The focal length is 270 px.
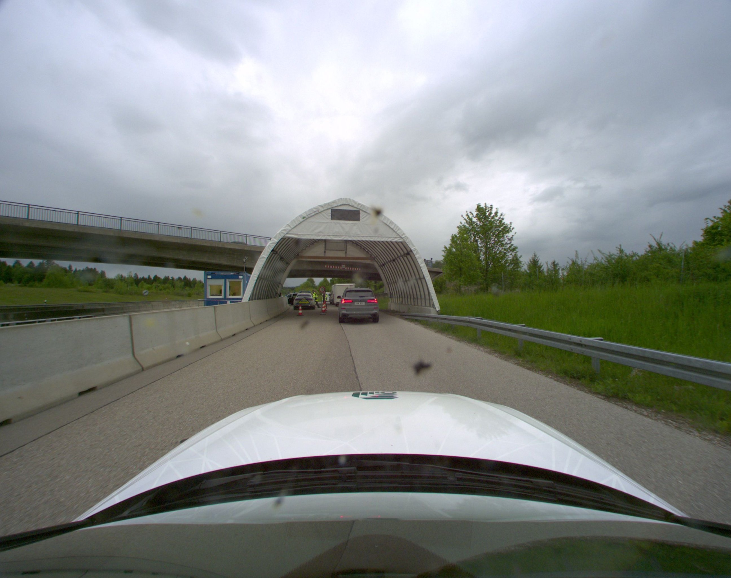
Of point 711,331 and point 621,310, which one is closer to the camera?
point 711,331

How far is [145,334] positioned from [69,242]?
87.9 feet

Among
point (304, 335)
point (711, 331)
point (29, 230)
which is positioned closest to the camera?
point (711, 331)

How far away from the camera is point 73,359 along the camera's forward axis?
429 cm

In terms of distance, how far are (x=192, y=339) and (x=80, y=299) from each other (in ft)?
263

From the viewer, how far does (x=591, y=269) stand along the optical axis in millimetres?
14723

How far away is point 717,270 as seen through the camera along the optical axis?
977cm

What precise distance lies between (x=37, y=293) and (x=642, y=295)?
304 feet

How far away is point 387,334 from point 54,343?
7.82 m

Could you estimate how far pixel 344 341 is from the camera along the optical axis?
27.7 feet

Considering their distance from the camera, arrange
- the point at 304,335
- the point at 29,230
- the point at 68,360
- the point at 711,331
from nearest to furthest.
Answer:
the point at 68,360, the point at 711,331, the point at 304,335, the point at 29,230

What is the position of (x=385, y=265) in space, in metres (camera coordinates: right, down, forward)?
(1.25, -1.89, 23.82)

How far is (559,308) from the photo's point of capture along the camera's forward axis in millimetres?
9318

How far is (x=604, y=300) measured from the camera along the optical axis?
8.64m

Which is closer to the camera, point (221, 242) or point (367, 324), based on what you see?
point (367, 324)

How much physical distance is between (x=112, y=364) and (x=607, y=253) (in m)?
18.3

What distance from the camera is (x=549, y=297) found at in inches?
392

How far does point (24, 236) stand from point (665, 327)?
36.6 meters

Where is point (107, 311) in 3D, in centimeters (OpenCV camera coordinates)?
(-3128, 278, 3257)

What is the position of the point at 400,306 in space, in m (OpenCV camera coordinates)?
(2.41, 1.48, 21.75)

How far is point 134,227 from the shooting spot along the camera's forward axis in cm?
2382

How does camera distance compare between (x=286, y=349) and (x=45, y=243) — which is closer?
(x=286, y=349)

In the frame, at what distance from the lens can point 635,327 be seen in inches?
238
